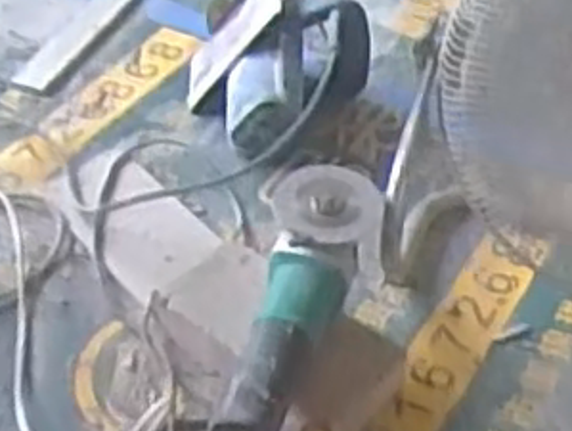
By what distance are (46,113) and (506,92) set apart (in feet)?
2.004

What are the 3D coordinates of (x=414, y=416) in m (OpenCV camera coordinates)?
(0.115, 0.179, 1.086)

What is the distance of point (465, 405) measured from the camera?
1.088 m

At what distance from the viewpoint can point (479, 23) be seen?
5.314ft

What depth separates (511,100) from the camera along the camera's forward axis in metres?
1.608

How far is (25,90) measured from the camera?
4.606ft

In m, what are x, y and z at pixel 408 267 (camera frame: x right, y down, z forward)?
(0.121, 0.051, 1.198)

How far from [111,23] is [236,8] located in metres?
0.193

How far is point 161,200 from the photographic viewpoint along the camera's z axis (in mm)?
1269

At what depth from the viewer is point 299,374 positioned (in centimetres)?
100.2

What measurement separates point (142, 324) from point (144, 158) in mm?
244

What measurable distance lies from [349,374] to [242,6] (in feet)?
1.664

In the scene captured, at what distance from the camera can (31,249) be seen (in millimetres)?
1210

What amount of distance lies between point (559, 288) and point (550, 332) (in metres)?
0.047

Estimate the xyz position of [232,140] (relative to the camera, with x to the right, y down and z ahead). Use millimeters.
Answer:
(-57, -80, 1312)

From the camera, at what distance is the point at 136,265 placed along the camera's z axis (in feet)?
3.916

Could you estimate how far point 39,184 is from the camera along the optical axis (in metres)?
1.271
